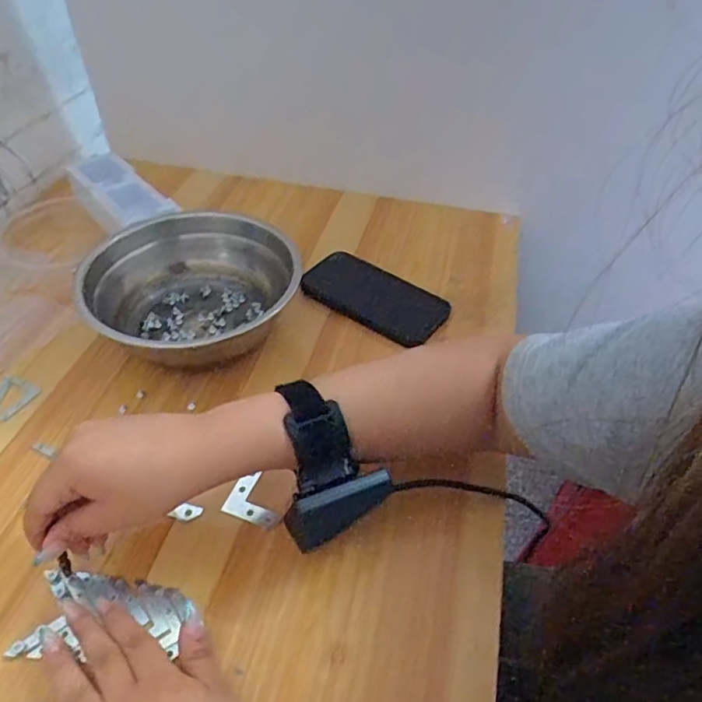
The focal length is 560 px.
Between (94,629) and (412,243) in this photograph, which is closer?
(94,629)

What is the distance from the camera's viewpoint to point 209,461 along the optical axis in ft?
1.09

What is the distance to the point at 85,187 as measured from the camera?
647 millimetres

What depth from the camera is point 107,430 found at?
327 mm

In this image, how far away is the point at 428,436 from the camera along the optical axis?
1.275 feet

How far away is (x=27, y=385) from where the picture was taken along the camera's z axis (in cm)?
48.2

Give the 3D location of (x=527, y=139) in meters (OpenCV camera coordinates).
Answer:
(0.134, -0.160, 0.426)

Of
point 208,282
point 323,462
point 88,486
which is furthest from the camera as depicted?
point 208,282

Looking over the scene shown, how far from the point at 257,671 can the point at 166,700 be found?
5.6cm

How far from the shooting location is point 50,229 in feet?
2.02

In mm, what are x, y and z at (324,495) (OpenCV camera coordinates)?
(-17, 93, 360)

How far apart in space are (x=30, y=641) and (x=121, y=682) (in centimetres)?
7.8

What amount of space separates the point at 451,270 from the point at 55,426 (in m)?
0.40

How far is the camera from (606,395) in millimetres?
300

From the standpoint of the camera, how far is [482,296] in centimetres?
60.0

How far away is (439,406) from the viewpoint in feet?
1.26

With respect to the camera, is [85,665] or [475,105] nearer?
[85,665]

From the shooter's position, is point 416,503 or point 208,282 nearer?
point 416,503

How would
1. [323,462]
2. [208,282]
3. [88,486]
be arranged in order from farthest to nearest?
[208,282]
[323,462]
[88,486]

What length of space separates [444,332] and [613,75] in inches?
10.82

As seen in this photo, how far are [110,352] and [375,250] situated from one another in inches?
11.17

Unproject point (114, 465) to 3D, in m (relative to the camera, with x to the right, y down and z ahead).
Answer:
(-0.133, 0.065, 0.317)

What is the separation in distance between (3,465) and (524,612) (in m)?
0.39
